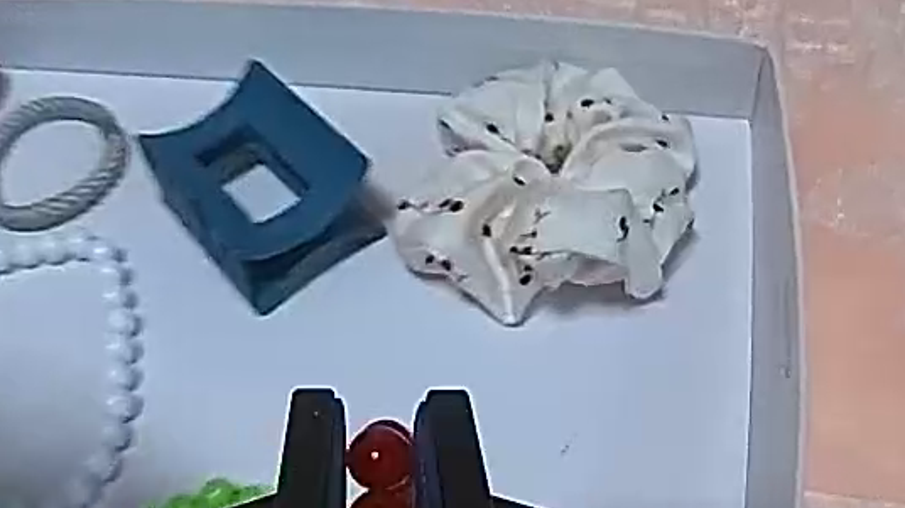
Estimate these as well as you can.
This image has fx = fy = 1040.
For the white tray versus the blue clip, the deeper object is the blue clip.
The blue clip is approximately 5.2 centimeters in width.
